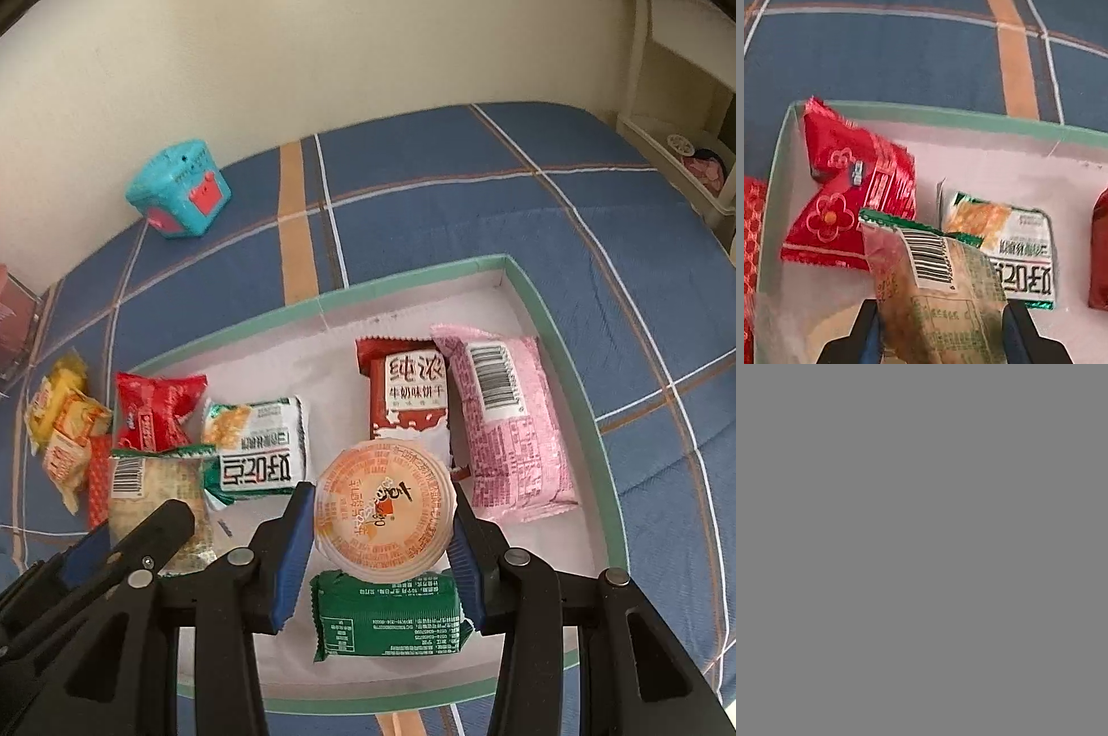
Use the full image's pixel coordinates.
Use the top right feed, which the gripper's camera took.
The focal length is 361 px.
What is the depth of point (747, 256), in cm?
16.2
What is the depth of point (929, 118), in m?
0.20
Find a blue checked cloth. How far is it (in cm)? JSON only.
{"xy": [885, 50], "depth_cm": 23.1}
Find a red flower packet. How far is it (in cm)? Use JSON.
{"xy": [849, 191], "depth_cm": 14.5}
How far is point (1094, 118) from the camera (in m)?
0.25
